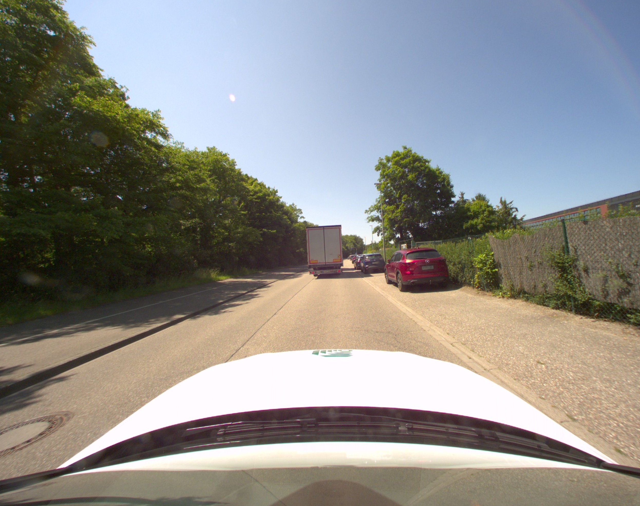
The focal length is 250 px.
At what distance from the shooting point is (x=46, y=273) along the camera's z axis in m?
10.9

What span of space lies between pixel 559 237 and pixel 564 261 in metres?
0.51

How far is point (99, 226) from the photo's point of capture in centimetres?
977

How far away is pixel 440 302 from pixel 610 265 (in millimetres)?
3629

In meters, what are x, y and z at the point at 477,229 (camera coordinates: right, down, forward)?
(17.67, -2.57, 27.33)

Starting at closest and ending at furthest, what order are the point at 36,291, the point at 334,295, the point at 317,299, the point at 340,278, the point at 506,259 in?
the point at 506,259
the point at 317,299
the point at 334,295
the point at 36,291
the point at 340,278

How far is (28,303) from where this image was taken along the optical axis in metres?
10.2

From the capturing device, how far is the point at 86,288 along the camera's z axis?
12478 mm

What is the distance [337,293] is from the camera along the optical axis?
10016mm

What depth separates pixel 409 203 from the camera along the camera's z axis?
30.0 metres

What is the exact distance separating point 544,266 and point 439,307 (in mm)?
2387

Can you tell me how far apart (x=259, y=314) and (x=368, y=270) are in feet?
45.6

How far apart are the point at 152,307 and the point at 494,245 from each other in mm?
11644

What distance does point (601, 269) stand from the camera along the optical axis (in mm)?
4063

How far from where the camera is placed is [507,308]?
5675mm

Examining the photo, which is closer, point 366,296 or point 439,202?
point 366,296

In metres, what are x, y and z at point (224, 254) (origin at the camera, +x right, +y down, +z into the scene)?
(-10.79, 0.23, 28.61)

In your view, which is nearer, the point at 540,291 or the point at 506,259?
the point at 540,291

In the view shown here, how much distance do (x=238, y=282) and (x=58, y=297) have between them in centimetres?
874

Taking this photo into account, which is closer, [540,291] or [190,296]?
[540,291]

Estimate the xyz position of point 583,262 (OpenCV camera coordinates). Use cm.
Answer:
(483, 17, 437)

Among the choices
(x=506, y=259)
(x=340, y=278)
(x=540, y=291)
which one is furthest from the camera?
(x=340, y=278)

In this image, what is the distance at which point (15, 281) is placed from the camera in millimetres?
10373
